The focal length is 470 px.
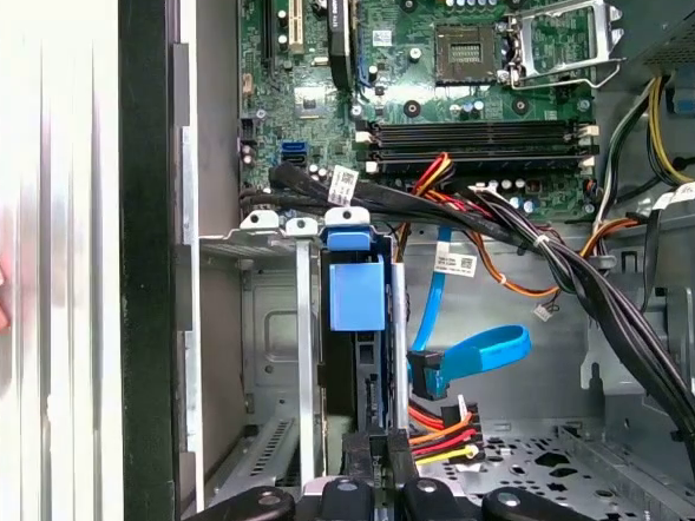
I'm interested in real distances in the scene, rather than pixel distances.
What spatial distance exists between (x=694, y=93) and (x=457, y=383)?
10.45 inches

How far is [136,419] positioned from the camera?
0.539 feet

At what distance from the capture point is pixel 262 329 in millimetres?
334

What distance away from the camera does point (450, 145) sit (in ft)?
1.044

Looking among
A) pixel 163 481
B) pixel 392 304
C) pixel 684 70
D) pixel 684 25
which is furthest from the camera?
pixel 684 70

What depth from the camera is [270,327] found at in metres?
0.334

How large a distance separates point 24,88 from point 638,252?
43.9 centimetres

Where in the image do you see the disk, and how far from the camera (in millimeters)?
[356,294], 181 millimeters

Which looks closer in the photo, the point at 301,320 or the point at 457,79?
the point at 301,320

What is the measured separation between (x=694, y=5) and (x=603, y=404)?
24.9 cm

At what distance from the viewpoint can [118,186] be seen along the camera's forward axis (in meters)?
0.169

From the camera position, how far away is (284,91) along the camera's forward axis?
329mm

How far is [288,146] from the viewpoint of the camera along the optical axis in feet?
1.049

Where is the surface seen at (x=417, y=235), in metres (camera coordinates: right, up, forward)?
(0.050, 0.018, 0.334)

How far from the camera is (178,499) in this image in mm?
166

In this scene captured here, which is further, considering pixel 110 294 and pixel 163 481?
pixel 110 294

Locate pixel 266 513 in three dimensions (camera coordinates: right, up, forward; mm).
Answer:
(-17, -53, 97)

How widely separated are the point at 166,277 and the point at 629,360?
201 mm
